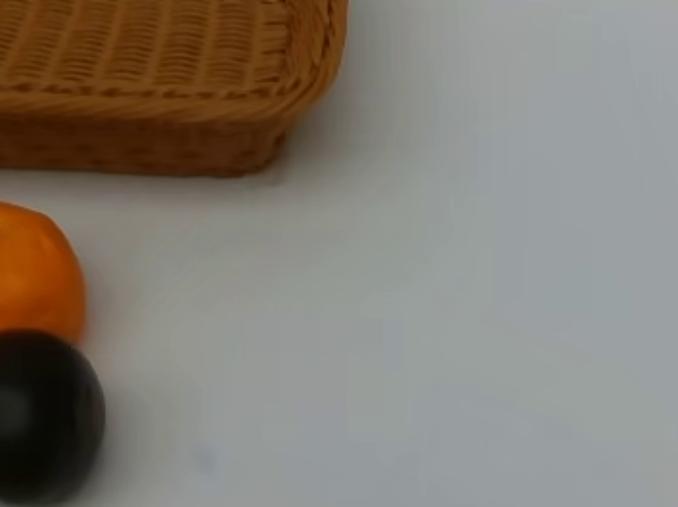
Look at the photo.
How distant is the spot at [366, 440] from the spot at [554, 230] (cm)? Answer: 14.3cm.
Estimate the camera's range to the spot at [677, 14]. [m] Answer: 0.636m.
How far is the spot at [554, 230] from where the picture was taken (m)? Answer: 0.521m.
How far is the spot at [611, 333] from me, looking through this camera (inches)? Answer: 18.8in.
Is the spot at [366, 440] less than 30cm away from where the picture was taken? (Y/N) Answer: N.
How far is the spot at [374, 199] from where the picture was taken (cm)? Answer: 53.8cm.
